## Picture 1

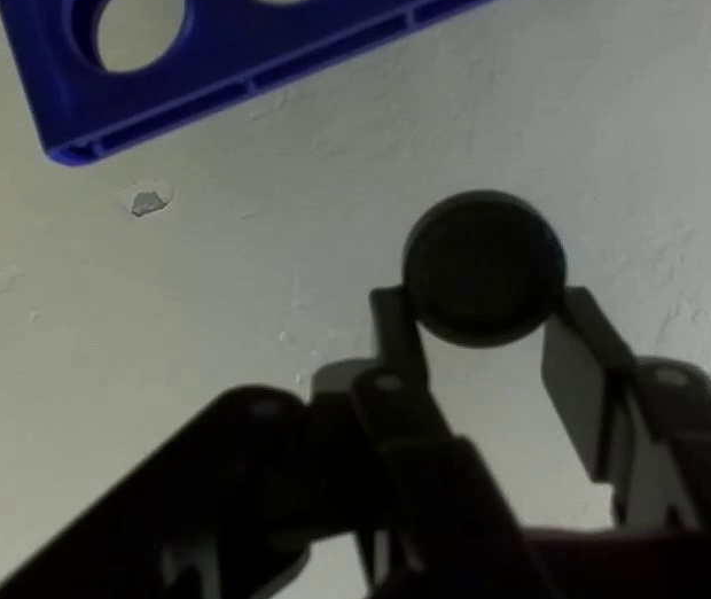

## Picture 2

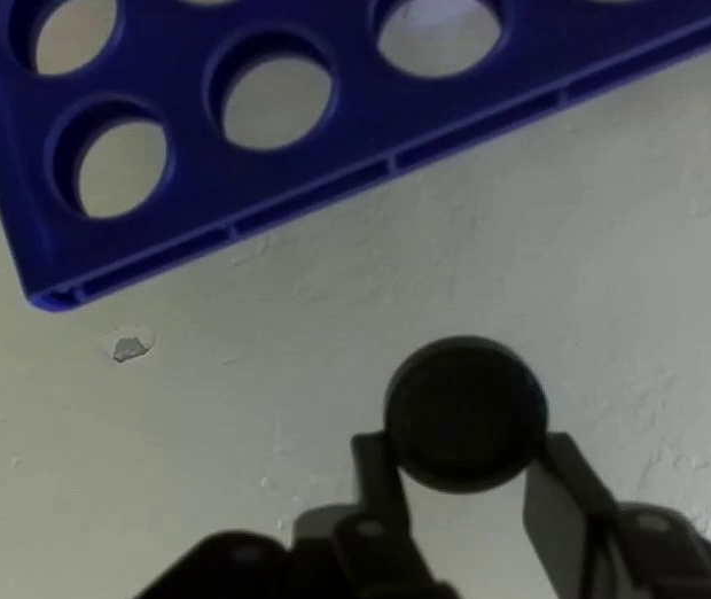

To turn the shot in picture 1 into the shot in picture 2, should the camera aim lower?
no
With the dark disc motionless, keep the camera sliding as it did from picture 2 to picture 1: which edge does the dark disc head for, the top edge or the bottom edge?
the top edge
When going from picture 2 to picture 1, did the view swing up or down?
down
